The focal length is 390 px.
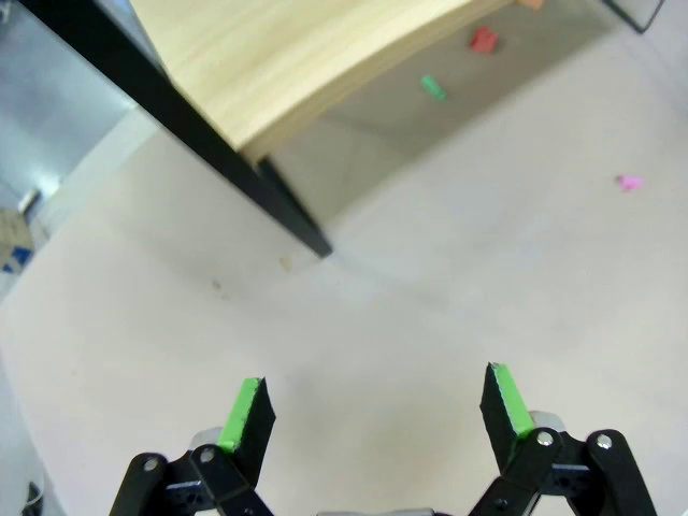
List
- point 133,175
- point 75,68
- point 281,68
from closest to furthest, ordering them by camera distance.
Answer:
1. point 281,68
2. point 133,175
3. point 75,68

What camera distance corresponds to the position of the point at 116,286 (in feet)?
1.045

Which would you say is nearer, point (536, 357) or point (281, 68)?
point (281, 68)

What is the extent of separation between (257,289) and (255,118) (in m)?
0.182

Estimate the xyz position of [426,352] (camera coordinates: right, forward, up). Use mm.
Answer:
(58, 268, -62)

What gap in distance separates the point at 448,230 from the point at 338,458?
0.188 metres

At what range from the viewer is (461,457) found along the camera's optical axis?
250mm

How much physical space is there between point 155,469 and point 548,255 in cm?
27.7

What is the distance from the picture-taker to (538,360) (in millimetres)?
253

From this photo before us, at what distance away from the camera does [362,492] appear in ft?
0.843

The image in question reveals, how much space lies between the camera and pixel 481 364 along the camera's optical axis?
0.260 meters

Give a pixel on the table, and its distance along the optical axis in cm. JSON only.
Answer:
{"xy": [452, 300], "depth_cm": 27.0}

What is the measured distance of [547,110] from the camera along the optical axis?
28.0 centimetres

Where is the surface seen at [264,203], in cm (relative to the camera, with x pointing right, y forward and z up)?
(-3.6, 17.2, 2.7)

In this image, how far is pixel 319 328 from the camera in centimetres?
28.3

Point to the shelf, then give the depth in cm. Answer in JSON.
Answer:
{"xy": [270, 66], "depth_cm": 13.5}

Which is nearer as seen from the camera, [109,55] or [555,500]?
[109,55]

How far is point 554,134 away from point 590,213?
0.233 ft

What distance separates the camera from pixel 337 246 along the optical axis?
29.1cm
